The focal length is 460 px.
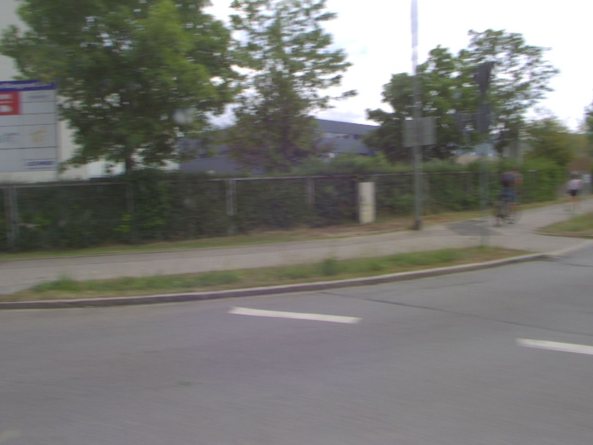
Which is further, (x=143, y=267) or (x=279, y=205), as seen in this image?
(x=279, y=205)

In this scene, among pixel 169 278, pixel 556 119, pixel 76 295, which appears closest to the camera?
pixel 76 295

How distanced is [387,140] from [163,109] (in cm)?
1244

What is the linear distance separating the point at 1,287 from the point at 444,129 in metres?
18.3

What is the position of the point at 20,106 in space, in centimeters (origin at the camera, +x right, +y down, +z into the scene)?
(-758, -307, 1247)

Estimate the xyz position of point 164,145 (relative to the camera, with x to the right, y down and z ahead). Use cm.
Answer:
(-435, -245, 1511)

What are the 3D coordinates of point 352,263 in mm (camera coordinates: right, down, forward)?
(1048, 729, 8589)

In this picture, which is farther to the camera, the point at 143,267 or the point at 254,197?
the point at 254,197

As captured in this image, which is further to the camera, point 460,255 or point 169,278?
point 460,255

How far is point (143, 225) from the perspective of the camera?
12811 millimetres

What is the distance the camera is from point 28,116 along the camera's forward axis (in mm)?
12465

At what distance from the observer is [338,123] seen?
76.7 m

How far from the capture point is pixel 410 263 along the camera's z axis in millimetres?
8389

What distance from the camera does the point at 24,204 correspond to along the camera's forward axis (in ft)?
39.3

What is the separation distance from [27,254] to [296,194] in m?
8.09

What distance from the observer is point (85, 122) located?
14411 millimetres

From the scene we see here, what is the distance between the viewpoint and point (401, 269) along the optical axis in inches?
315

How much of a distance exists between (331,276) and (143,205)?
281 inches

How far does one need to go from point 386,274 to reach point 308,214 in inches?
329

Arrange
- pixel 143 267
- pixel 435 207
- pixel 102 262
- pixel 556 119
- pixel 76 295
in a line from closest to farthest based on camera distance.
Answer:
pixel 76 295 < pixel 143 267 < pixel 102 262 < pixel 435 207 < pixel 556 119

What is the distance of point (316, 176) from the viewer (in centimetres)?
1603

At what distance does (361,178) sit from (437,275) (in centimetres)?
950

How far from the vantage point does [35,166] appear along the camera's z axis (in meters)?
12.5
